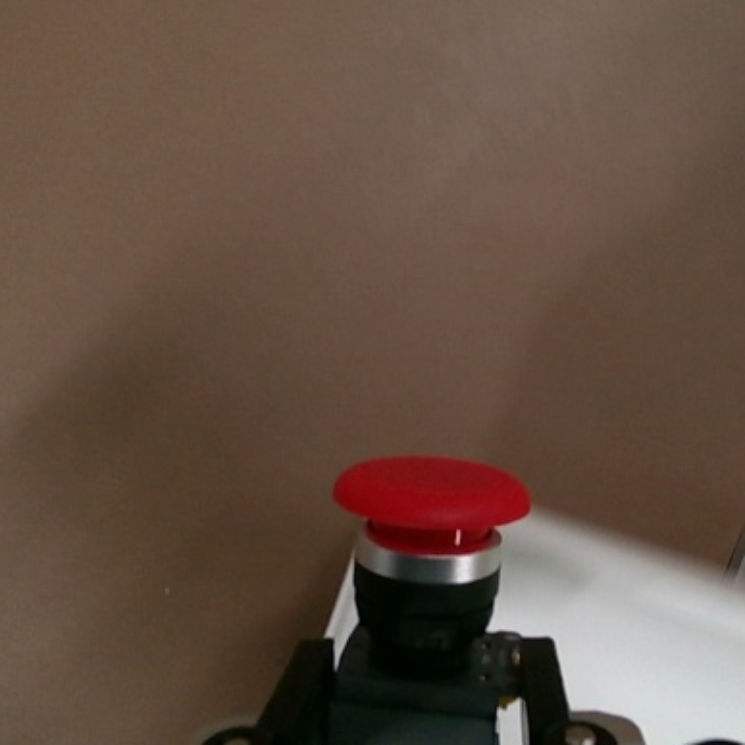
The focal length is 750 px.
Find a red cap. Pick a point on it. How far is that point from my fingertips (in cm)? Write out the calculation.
Where the fingertips would meet: pixel (425, 676), depth ≈ 16.4 cm
Red cap: pixel (420, 503), depth ≈ 13.6 cm
Ahead = object depth - fingertip depth = 13.6 - 16.4 = -2.8 cm
Right of the fingertips ≈ 0.1 cm
Down from the fingertips ≈ -4.2 cm
Straight-line distance = sqrt(ahead^2 + right^2 + down^2) = sqrt((-2.8)^2 + 0.1^2 + (-4.2)^2) = 5.0 cm
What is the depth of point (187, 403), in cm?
36.0
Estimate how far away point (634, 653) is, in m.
0.39
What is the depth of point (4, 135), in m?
0.34
